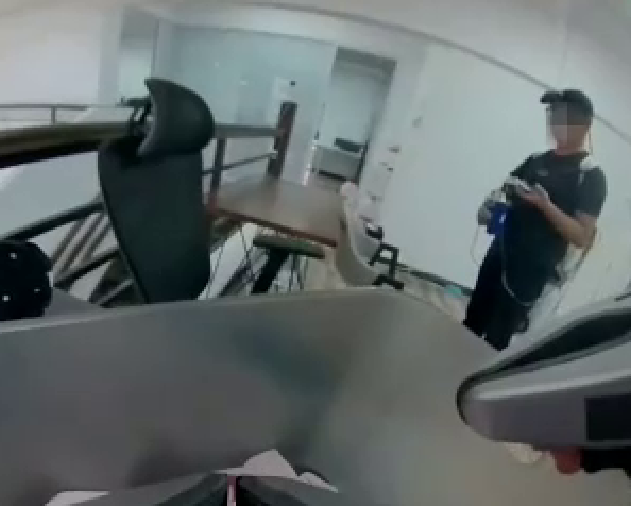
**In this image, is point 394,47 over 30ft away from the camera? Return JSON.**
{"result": false}

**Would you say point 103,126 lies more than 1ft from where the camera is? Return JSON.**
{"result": true}

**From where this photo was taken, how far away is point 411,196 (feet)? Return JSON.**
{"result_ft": 12.4}

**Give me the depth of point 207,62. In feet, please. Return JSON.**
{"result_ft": 14.4}

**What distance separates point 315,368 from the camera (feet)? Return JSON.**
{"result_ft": 0.9}

